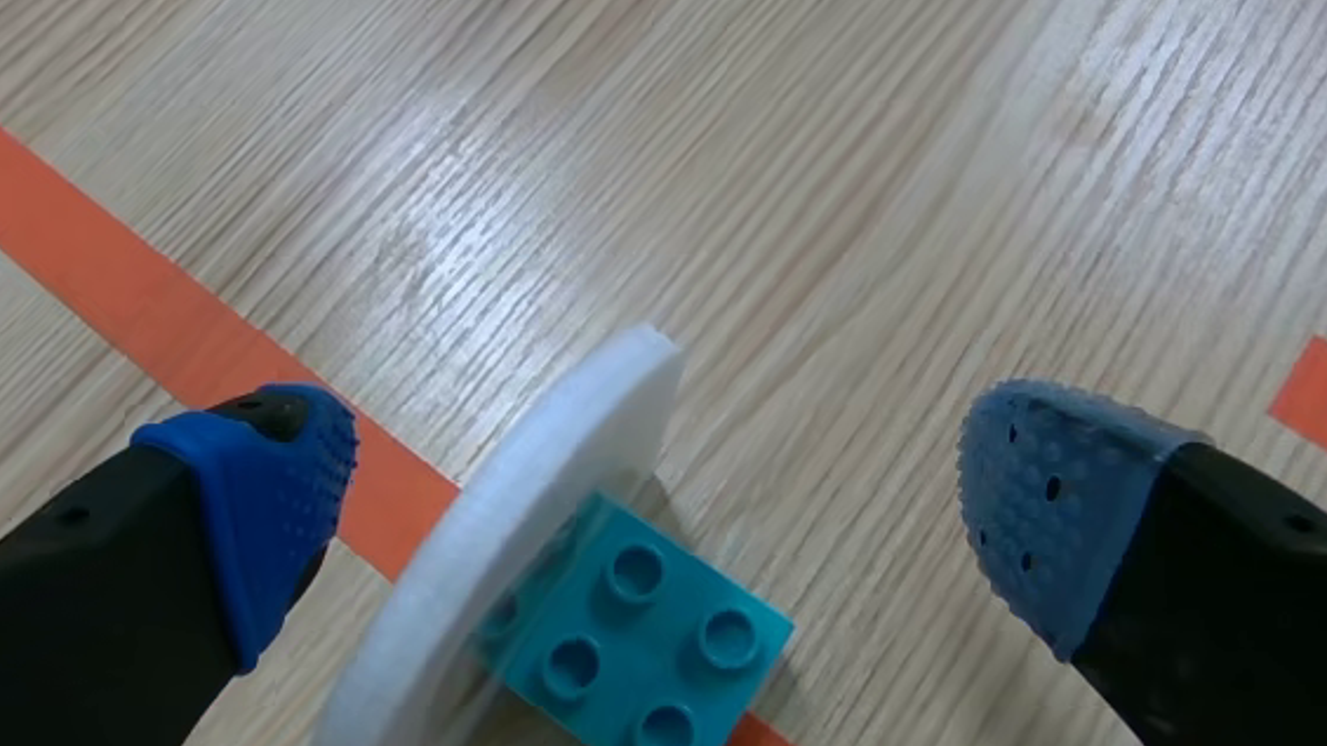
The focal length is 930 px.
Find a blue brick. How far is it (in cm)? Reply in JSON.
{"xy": [631, 638], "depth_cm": 13.3}
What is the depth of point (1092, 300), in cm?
16.9
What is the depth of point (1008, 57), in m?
0.187
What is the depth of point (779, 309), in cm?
17.3
